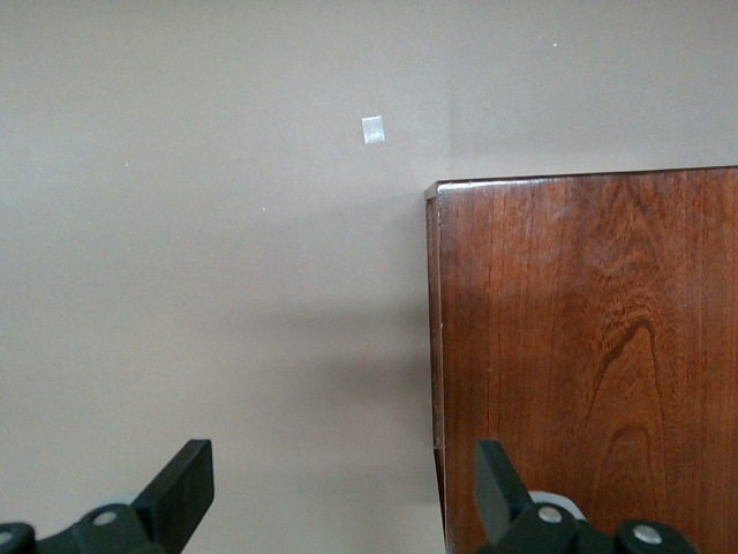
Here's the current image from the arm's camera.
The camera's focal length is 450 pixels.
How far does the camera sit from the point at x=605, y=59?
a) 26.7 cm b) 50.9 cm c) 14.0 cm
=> b)
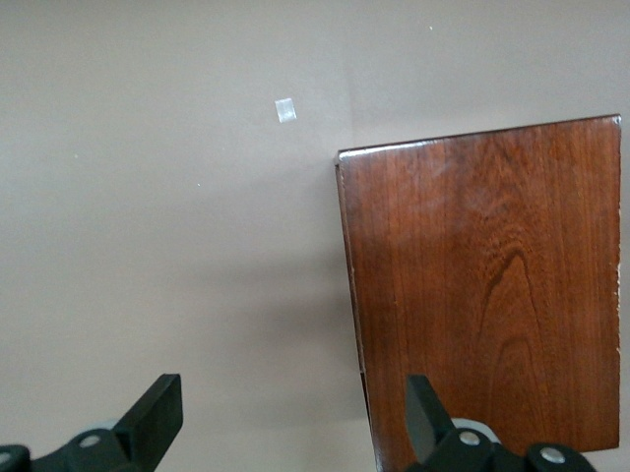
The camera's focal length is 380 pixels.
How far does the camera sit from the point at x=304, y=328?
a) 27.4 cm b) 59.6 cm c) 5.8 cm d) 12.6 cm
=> b)
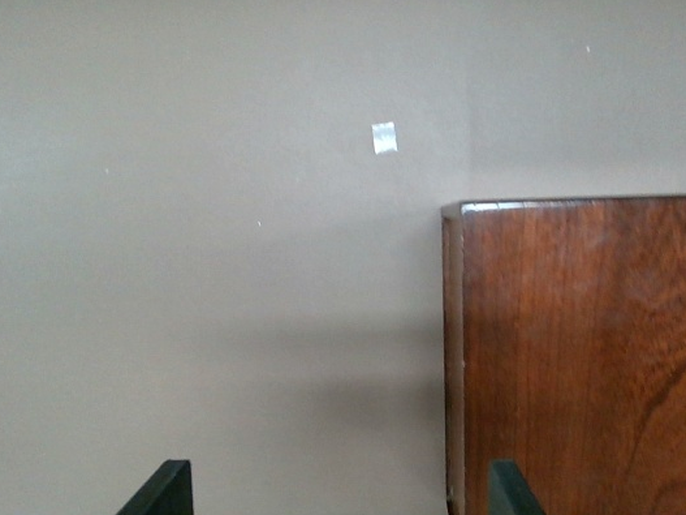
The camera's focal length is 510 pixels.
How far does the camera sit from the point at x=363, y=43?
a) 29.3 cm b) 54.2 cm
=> b)
